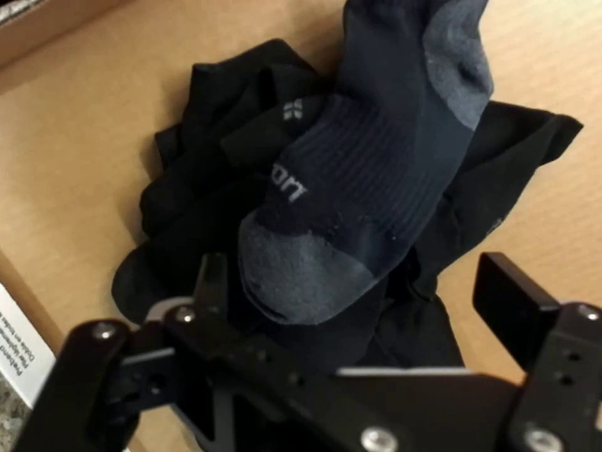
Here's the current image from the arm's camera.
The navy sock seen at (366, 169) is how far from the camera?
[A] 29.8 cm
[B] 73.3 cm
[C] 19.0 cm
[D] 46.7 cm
C
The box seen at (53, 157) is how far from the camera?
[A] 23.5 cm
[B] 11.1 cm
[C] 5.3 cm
A
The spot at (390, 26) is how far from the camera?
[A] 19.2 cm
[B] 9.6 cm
A
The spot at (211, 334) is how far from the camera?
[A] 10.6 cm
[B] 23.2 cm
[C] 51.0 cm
A
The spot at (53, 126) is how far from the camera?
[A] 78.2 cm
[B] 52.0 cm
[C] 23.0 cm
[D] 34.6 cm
C
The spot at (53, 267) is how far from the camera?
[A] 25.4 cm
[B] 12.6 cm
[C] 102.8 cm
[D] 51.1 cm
A
